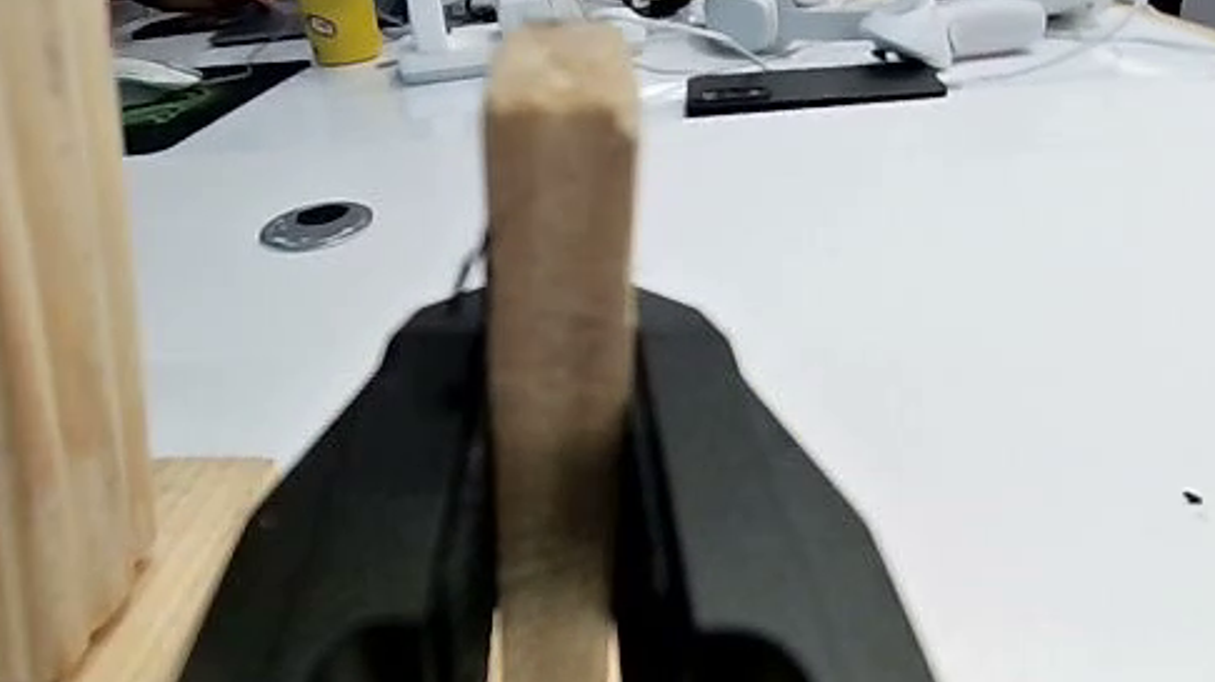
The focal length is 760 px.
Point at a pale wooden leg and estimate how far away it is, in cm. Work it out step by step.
Position in the image: (563, 96)
Endpoints: (496, 435), (621, 435)
Apparent span = 621 − 496 = 125 px
Physical span ≈ 1.1 cm
Depth = focal length × physical span / apparent span = 760 × 1.1 / 125 = 6.7 cm
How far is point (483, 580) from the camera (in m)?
0.07
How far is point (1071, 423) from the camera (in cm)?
20.2
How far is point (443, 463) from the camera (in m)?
0.06
